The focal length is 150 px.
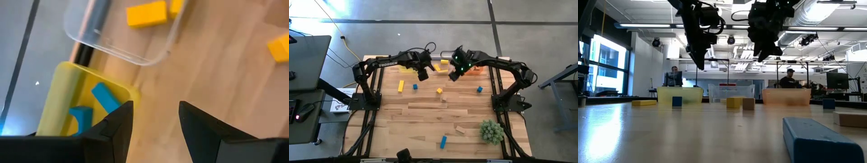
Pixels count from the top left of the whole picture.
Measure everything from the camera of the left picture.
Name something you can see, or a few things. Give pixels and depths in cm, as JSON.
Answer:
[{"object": "yellow bin", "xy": [63, 99], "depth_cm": 24.5}]

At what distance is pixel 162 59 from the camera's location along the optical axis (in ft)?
0.779

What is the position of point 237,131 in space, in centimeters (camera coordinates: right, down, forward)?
(4.1, 2.1, 6.5)

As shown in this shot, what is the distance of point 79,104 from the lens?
27.8 centimetres

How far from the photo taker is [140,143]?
0.825 feet

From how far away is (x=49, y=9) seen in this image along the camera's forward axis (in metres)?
1.335

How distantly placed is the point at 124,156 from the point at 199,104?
0.176 metres

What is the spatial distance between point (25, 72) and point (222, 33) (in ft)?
5.834

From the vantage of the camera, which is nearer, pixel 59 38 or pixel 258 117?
pixel 258 117

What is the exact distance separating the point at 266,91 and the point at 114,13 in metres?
0.266

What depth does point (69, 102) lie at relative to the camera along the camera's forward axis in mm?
263

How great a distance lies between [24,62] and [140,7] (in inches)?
66.64

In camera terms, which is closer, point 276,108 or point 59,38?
point 276,108

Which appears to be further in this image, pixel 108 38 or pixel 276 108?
pixel 108 38

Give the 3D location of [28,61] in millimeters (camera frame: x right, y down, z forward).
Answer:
(-1139, -214, 1411)

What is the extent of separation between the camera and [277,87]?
199mm

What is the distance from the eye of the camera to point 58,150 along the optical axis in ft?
0.113

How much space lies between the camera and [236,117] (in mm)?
213
